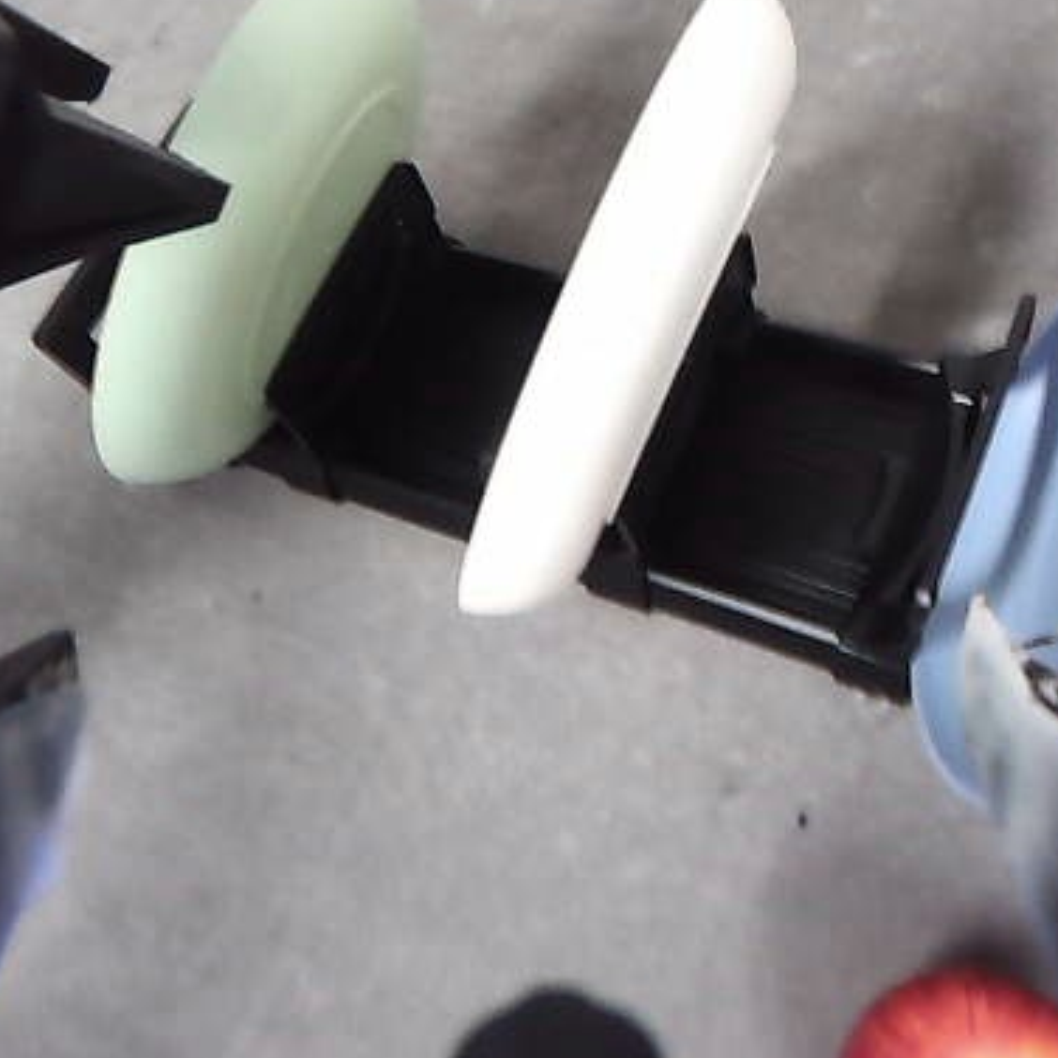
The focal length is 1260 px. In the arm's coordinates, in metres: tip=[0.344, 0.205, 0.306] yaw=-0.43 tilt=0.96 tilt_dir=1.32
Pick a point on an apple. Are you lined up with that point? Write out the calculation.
Apple: pixel (960, 1034)
Going straight down, the gripper lands at: (766, 1029)
Offset right in the picture: about 0.050 m
Offset up in the picture: about -0.009 m
Picture right, in the arm's axes = (cos(yaw), sin(yaw)) = (cos(-0.43), sin(-0.43)) = (0.909, -0.417)
Picture up, in the arm's axes = (-sin(yaw), cos(yaw)) = (0.417, 0.909)
Move = offset right * picture right + offset up * picture up = 0.050 * (0.909, -0.417) + (-0.009) * (0.417, 0.909) = (0.042, -0.029) m
New position = tip + move = (0.344, 0.205) + (0.042, -0.029) = (0.386, 0.176) m
Length of the move = sqrt(0.042^2 + (-0.029)^2) = 0.051 m
Lined up (within 0.02 m)? 0.051 >= 0.02, so no
